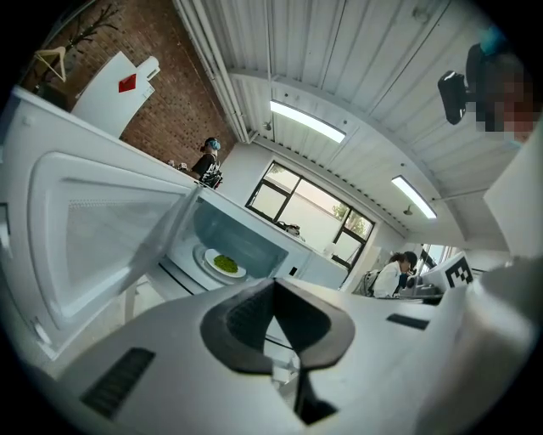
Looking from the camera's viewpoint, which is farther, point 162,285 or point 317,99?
point 317,99

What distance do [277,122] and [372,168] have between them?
2.000m

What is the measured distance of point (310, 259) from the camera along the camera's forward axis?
10.31 inches

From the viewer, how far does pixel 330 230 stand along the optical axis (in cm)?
306.5

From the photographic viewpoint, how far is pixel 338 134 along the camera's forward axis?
1.384 m

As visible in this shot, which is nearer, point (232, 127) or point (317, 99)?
point (317, 99)

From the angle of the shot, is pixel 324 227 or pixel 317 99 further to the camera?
pixel 324 227

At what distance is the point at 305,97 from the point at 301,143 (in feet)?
3.957

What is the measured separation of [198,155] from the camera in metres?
2.111

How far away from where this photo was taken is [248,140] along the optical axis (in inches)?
105.43

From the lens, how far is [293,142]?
258.3cm

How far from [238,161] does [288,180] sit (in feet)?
4.412

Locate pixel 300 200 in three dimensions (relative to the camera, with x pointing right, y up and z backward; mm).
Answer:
(672, 334, -3103)

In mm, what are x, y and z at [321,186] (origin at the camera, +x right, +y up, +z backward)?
(1198, 705, -3070)

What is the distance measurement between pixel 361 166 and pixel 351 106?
1248mm

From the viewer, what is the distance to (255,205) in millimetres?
3161

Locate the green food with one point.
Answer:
[225, 264]

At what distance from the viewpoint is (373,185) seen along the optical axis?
2.318m
